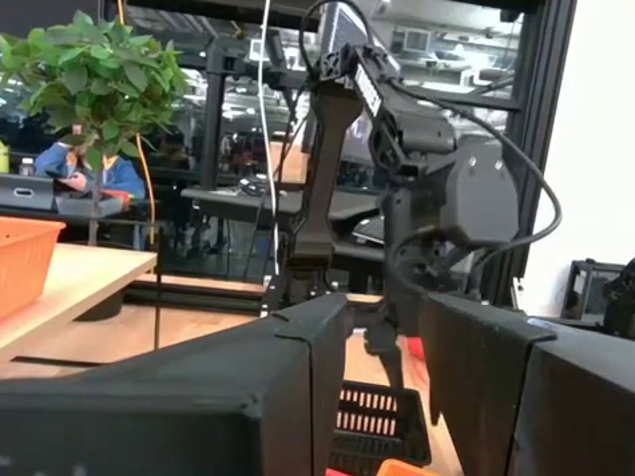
> How close are the fingertips to the black basket near (383,433), distance-wise? Use a full sentence.
From the end effector fingertips to the black basket near (383,433) it is 31.1 centimetres.
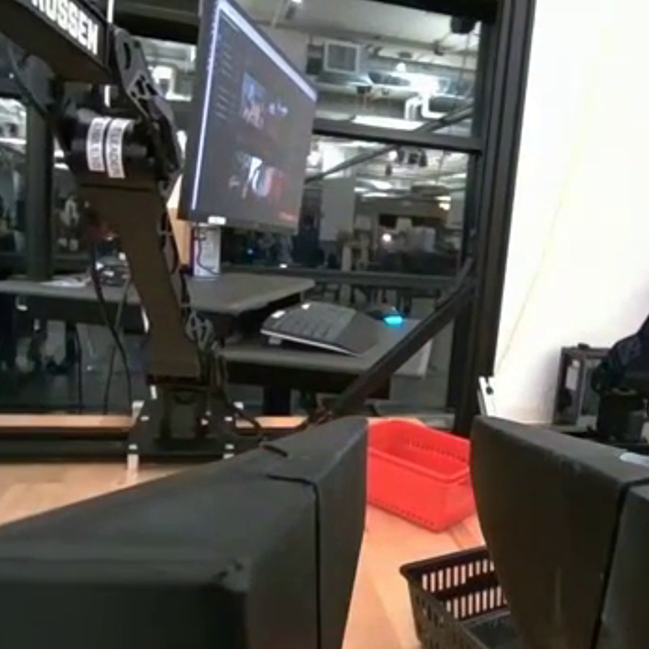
> How close are the fingertips to the black basket near (475,606), distance-wise? Use a full sentence.
From the end effector fingertips to the black basket near (475,606) it is 39.1 centimetres.
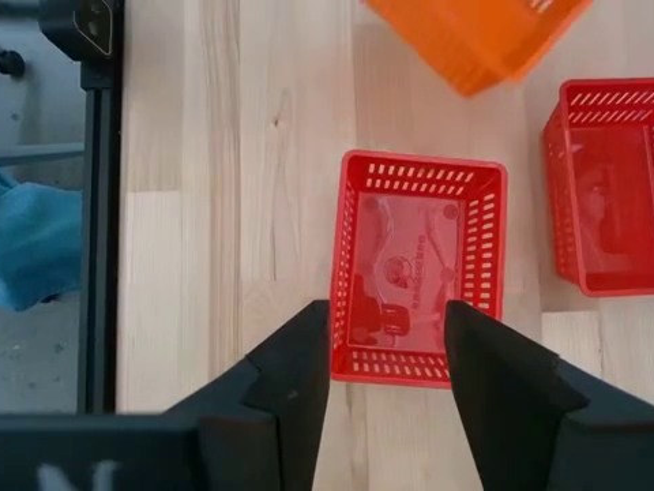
> How close are the fingertips to the red basket near (421,203), distance-wise? Use a full sentence.
From the end effector fingertips to the red basket near (421,203) it is 25.6 centimetres.
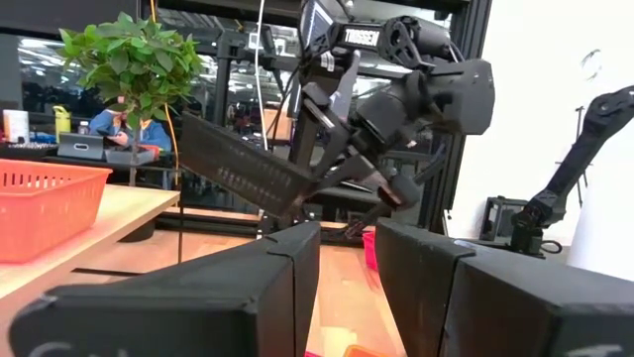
> How close are the fingertips to the red basket near (52,192), distance-wise? Use a full sentence.
From the end effector fingertips to the red basket near (52,192) it is 25.2 centimetres.
